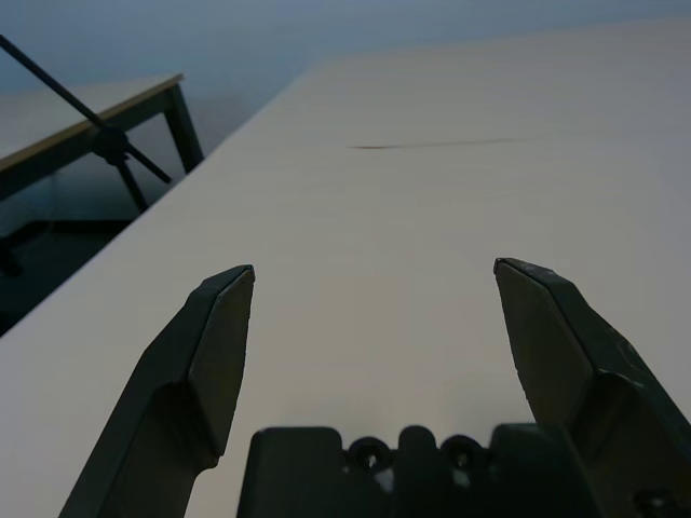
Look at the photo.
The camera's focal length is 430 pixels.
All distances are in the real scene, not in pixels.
1. How far is pixel (513,175) away from pixel (485,181)? Reply in plain English.
The actual distance between pixel (513,175) and pixel (485,181) is close to 2.6 centimetres.
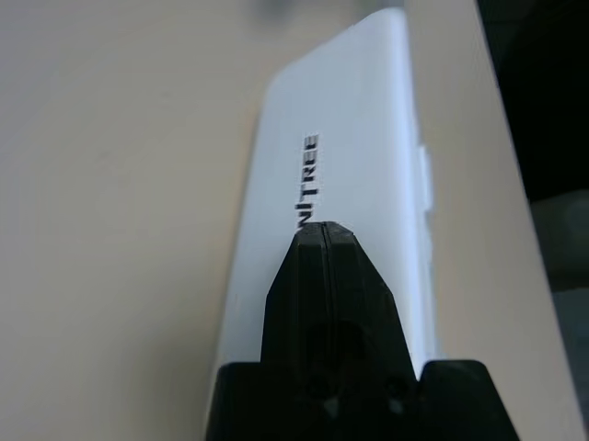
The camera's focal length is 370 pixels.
2. How far is pixel (476,181) away from pixel (213,353)? Reply in plain English.
The actual distance between pixel (476,181) and pixel (213,353) is close to 17.0 centimetres.
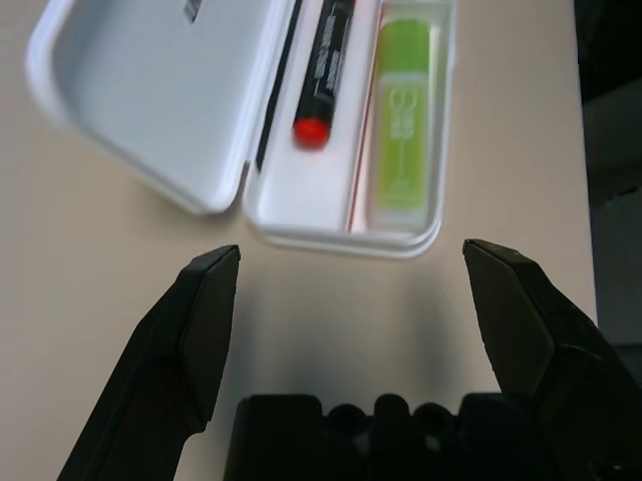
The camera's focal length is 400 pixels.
3. How far is pixel (514,42) away from pixel (576,140)? Reply in plain English.
The actual distance between pixel (514,42) and pixel (576,140) is close to 6.4 centimetres.
